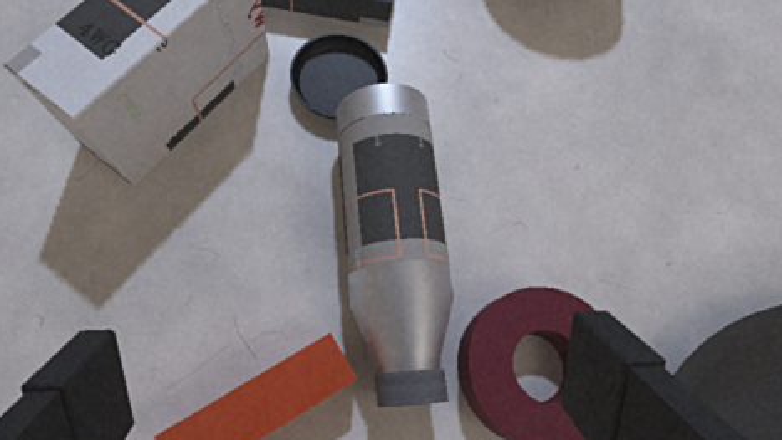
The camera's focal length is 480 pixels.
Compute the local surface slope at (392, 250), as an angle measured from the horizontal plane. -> 14 degrees.
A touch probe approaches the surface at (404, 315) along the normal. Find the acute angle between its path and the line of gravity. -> 21 degrees.
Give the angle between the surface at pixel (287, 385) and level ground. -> 0 degrees.
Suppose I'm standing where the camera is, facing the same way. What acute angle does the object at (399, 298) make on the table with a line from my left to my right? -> 84 degrees.
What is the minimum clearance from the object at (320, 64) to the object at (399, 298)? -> 0.6 centimeters.
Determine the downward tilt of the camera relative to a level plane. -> 69 degrees.
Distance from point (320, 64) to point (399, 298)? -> 15.0 centimeters.
